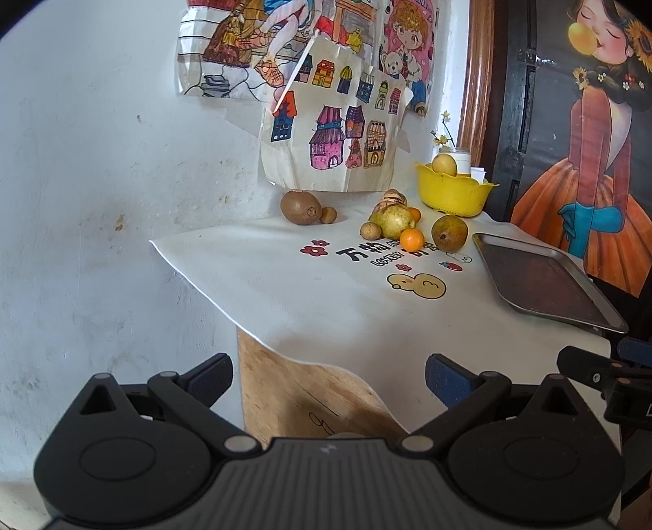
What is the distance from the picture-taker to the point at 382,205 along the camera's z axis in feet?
1.545

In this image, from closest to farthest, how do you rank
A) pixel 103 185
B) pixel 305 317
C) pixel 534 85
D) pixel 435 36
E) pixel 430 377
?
pixel 430 377
pixel 305 317
pixel 103 185
pixel 435 36
pixel 534 85

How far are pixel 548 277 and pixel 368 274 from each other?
309 mm

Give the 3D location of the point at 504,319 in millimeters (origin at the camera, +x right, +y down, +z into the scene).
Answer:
(174, 37, 261)

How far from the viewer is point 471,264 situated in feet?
1.288

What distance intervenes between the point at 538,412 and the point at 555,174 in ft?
3.400

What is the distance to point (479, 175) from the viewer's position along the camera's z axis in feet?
2.163

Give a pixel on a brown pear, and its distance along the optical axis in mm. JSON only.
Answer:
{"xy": [449, 232], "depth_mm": 387}

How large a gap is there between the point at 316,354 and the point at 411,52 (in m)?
0.704

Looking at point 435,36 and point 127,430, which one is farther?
point 435,36

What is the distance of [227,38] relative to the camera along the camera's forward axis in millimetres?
270

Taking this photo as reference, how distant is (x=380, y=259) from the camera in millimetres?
360

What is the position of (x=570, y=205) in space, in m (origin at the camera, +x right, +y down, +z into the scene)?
(0.796, -0.254, 0.733)

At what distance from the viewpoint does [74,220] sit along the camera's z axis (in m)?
0.239

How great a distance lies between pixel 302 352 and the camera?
0.194 metres

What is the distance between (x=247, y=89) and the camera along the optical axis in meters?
0.333

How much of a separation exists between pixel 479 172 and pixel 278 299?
66.0cm

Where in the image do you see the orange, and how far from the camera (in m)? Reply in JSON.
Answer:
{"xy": [412, 239], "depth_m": 0.386}

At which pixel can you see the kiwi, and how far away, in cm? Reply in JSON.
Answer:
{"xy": [300, 207], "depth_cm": 41.2}
